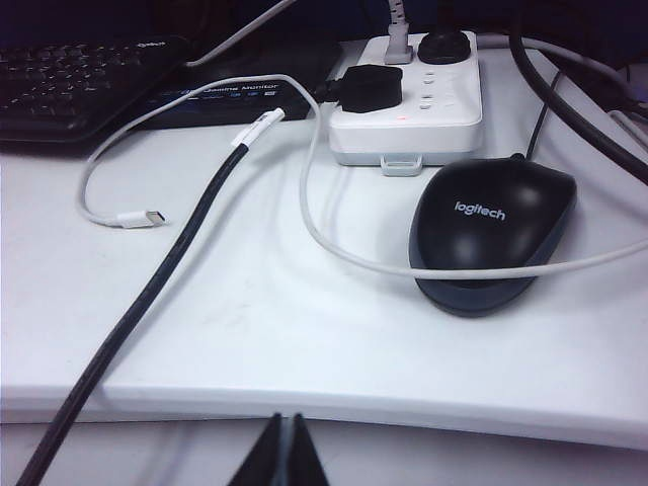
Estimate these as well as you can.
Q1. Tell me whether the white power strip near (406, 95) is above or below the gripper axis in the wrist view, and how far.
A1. 0.7 cm up

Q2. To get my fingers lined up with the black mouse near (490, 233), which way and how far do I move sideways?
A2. 6.8 cm to the right

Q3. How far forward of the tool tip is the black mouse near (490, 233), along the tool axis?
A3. 9.1 cm

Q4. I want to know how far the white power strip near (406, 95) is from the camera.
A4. 29.5 cm

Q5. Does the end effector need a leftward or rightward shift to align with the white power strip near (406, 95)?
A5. right

